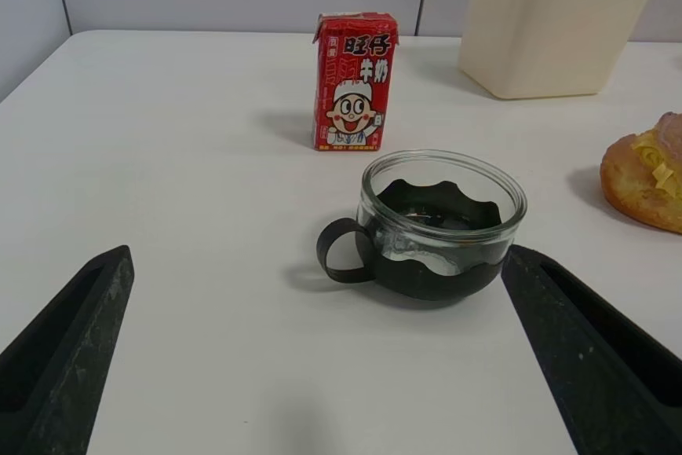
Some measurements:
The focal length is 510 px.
Operator: The cup — how wide is it in reality? Answer in a sentence.
Robot: The physical width of the cup comes out to 2.8 inches.
Operator: How much distance separates the camera from the cup? Answer in a sentence.
Robot: The cup is at a depth of 10.9 inches.
